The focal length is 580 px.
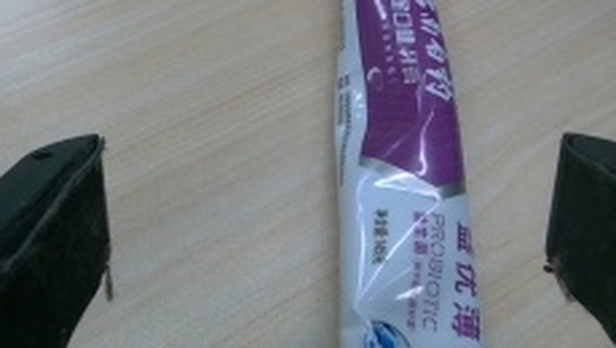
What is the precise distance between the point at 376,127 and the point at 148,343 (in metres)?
0.09

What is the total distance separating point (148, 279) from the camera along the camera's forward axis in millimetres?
159

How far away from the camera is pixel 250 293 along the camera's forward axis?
0.16 metres

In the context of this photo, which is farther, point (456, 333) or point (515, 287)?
point (515, 287)

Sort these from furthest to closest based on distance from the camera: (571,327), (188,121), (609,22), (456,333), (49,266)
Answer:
(609,22)
(188,121)
(571,327)
(456,333)
(49,266)

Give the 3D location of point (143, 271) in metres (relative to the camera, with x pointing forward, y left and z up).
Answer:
(0.161, 0.045, -0.027)

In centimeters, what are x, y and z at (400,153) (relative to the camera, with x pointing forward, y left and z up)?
(16.0, -2.5, 0.6)

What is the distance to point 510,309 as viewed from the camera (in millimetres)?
162

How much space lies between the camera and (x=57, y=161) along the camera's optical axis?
8.5cm

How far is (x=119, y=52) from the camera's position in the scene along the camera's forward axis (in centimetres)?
20.7

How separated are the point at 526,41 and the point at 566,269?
149 millimetres

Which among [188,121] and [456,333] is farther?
[188,121]

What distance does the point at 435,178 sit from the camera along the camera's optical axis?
0.508 ft

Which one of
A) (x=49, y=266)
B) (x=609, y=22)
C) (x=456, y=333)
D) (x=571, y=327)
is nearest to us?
(x=49, y=266)

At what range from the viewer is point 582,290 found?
0.305 ft

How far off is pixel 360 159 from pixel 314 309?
4.2cm

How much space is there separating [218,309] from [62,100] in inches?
3.62

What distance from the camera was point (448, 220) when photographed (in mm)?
149

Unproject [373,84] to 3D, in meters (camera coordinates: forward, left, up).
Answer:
(0.179, -0.020, 0.028)

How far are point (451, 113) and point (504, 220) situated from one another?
0.04 metres

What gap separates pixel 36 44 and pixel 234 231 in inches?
4.25

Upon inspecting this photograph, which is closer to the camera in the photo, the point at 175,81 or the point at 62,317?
the point at 62,317

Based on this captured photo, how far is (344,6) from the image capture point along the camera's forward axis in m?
0.21
